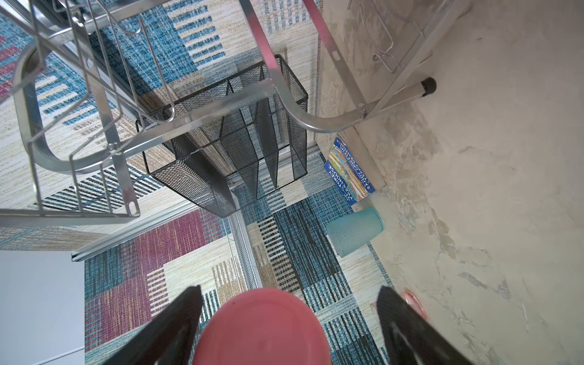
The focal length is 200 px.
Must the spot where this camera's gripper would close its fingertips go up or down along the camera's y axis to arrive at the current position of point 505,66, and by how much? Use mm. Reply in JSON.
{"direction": "up", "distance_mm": 132}

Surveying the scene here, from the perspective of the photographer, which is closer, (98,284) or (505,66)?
(505,66)

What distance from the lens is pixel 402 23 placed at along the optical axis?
223 mm

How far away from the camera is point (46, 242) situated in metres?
0.60

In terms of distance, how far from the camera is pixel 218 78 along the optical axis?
0.43m

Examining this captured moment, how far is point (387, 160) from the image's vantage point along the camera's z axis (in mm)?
353

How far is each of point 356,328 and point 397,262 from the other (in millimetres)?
264

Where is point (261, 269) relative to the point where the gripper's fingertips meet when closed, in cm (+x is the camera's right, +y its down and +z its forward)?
(-9.0, 22.3, 58.4)

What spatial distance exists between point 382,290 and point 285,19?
44.2cm

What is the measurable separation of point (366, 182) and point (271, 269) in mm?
437

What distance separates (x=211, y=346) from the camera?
0.243ft

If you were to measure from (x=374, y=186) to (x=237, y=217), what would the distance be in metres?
0.50

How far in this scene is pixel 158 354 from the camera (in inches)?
2.56

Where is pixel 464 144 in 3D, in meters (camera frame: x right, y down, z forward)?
(0.180, -0.035, 0.210)

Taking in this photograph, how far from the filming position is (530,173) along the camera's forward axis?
16.7 centimetres

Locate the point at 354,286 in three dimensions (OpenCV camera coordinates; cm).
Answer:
(20.4, 30.8, 63.7)

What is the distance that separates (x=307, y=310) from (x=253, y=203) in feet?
2.26

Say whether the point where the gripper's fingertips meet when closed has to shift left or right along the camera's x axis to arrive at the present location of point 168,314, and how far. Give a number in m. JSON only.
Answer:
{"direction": "left", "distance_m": 0.041}

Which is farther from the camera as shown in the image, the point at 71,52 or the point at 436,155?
the point at 71,52

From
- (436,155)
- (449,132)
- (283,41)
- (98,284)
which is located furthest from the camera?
(98,284)

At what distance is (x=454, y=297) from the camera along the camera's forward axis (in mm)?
324

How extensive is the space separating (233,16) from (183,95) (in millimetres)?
176

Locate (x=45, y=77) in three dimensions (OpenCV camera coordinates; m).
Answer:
(-0.361, -0.144, 0.305)

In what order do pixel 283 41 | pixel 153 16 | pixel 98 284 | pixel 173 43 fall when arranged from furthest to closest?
pixel 98 284 > pixel 283 41 > pixel 173 43 > pixel 153 16

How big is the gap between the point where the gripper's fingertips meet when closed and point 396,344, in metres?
0.05

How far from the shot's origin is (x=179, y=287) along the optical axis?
0.68 metres

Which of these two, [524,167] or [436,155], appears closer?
[524,167]
